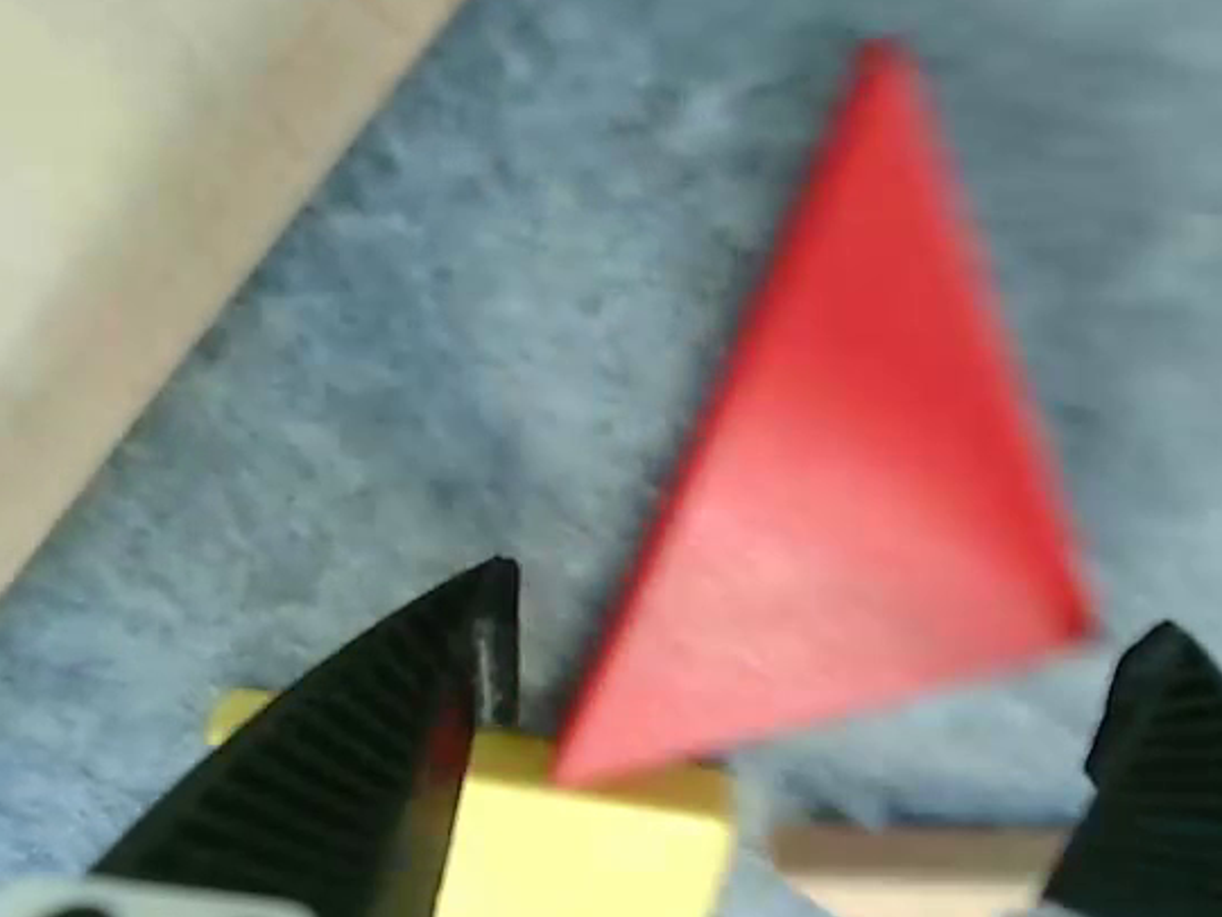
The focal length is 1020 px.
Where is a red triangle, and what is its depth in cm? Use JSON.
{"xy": [852, 449], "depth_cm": 10.5}
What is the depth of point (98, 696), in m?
0.141
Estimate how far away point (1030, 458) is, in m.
0.104
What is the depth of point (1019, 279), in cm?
10.4
